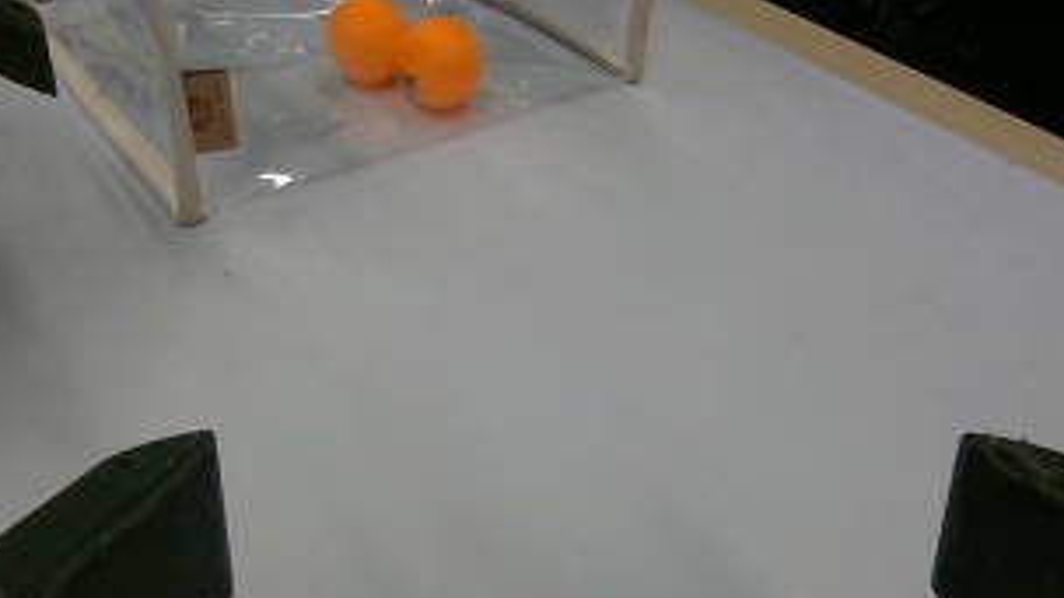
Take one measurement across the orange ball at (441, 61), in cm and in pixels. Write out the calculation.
Physical size ≈ 3.7 cm
Edges: (409, 83), (476, 38)
Size in pixels = √((476 − 409)² + (83 − 38)²) = 81 px
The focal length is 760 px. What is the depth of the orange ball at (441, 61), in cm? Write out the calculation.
Distance from the camera = focal length × physical size ÷ size in pixels = 760 × 3.7 ÷ 81 = 34.7 cm
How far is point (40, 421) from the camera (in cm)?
23.6
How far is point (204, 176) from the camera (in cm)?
32.6
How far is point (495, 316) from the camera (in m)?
0.28
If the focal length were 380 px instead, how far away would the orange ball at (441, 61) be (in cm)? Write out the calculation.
Distance from the camera = focal length × physical size ÷ size in pixels = 380 × 3.7 ÷ 81 = 17.4 cm
